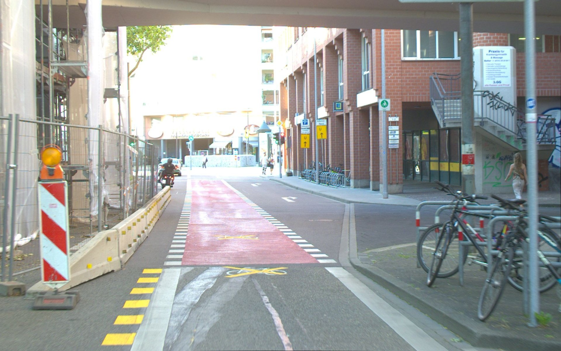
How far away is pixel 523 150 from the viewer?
35027mm

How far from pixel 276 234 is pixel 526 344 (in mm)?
13285

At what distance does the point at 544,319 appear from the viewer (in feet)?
27.4

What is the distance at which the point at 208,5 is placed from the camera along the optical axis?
23.9 meters

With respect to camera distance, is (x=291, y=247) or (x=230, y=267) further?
(x=291, y=247)

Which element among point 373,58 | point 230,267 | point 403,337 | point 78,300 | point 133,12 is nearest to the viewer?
point 403,337

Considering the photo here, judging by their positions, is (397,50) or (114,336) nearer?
(114,336)

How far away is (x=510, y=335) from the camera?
8.30 meters

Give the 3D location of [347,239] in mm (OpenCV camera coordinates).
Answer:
(1363, 1328, 19738)

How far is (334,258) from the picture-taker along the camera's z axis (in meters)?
15.8

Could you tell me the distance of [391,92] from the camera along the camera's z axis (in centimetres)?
3960

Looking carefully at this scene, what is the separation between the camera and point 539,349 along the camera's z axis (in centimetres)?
787

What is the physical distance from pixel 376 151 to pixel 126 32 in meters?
21.5

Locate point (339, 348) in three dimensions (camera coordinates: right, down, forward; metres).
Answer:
(0.51, 1.46, 8.32)

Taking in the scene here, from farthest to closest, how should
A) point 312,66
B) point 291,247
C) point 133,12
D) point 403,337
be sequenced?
point 312,66, point 133,12, point 291,247, point 403,337

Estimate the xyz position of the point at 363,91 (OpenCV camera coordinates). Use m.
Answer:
(3.99, -3.75, 46.98)

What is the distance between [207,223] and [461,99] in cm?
1814

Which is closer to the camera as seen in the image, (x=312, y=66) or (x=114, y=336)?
(x=114, y=336)

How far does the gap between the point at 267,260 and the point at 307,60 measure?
53.3 metres

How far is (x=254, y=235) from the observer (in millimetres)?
20475

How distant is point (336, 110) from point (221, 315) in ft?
147

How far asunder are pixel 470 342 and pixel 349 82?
4648cm

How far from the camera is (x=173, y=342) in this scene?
853 centimetres
